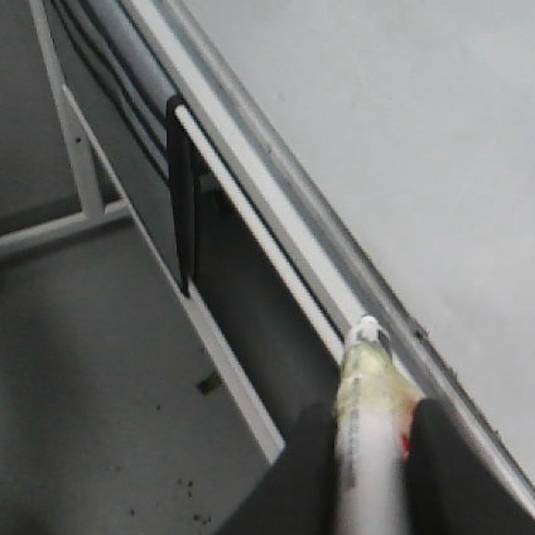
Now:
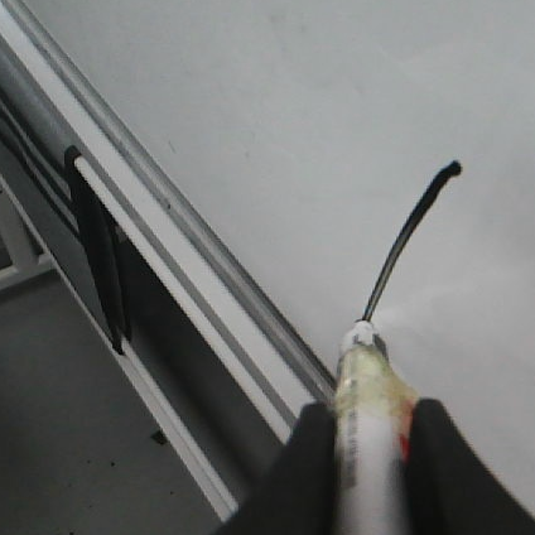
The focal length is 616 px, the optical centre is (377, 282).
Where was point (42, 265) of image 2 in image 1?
[112, 213]
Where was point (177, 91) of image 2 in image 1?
[294, 46]
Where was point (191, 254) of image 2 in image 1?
[280, 197]
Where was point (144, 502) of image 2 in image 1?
[185, 446]
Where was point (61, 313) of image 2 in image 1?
[122, 263]
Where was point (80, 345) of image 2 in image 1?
[137, 294]
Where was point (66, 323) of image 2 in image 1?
[126, 273]
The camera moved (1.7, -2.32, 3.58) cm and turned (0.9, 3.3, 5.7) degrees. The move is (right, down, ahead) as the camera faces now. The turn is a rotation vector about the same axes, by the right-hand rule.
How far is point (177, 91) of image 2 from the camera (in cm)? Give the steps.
In image 1: (294, 46)
Lens distortion: small
Without the rotation = (294, 46) rotated by (-0.9, -3.3, -5.7) degrees = (235, 66)
Disparity in x = 235 - 177 = 58 px
Pixels from centre = 235 - 377 = -142 px
Depth = (focal length * move right - pixels from centre * move ahead) / disparity = (616 * 1.7 - (-142) * 3.58) / 58 = (1047.2 - (-508.36)) / 58 = 1555.56 / 58 = 26.8 cm
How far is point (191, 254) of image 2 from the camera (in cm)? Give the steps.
In image 1: (280, 197)
Lens distortion: small
Without the rotation = (280, 197) rotated by (-0.9, -3.3, -5.7) degrees = (236, 218)
Disparity in x = 236 - 191 = 45 px
Pixels from centre = 236 - 377 = -141 px
Depth = (focal length * move right - pixels from centre * move ahead) / disparity = (616 * 1.7 - (-141) * 3.58) / 45 = (1047.2 - (-504.78)) / 45 = 1551.98 / 45 = 34.5 cm
